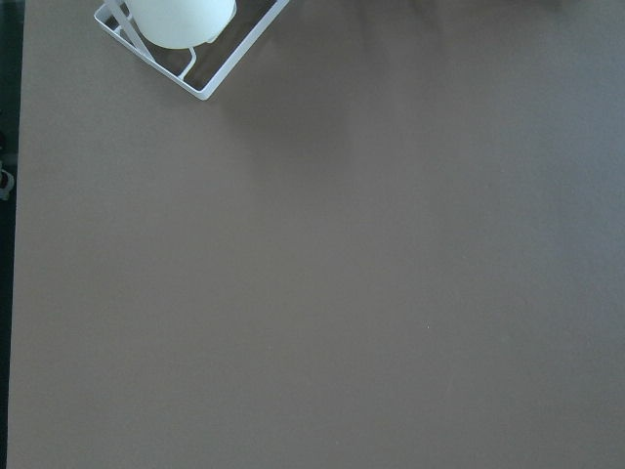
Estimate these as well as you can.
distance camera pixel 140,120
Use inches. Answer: 16.0 inches
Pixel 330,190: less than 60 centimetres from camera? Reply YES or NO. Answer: YES
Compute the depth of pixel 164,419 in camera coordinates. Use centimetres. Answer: 35.7 centimetres
